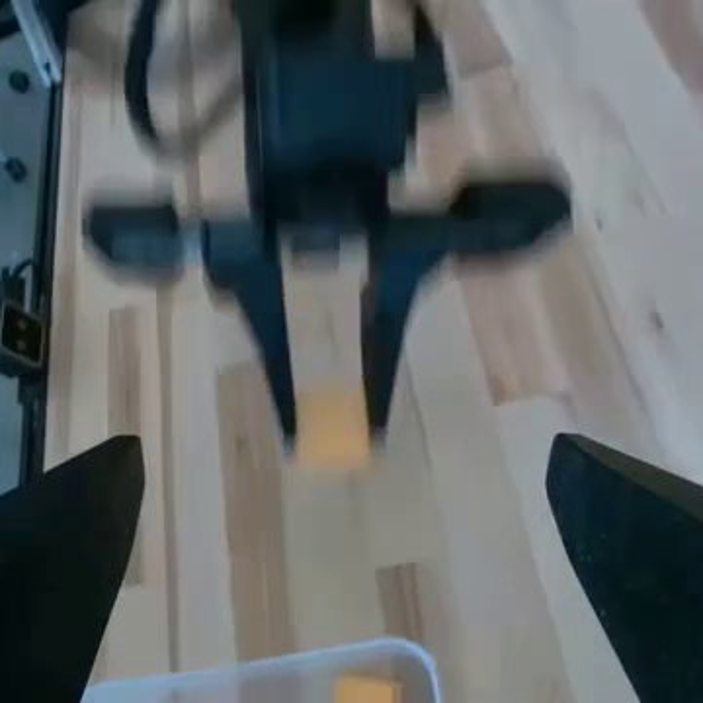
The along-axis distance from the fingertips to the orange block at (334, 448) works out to 121 mm.
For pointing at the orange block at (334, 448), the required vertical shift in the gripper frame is down.
